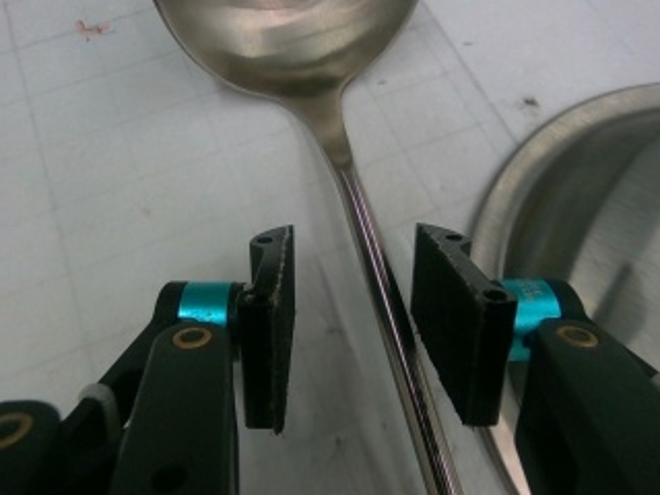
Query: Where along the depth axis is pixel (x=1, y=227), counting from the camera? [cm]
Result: about 11.5 centimeters
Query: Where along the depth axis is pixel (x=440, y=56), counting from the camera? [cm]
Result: about 13.9 centimeters
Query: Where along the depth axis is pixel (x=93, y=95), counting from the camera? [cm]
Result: about 13.0 centimeters
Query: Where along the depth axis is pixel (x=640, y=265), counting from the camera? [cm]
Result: about 11.2 centimeters
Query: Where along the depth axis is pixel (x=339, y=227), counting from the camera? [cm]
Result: about 11.9 centimeters
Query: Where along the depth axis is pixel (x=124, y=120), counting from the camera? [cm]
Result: about 12.7 centimeters
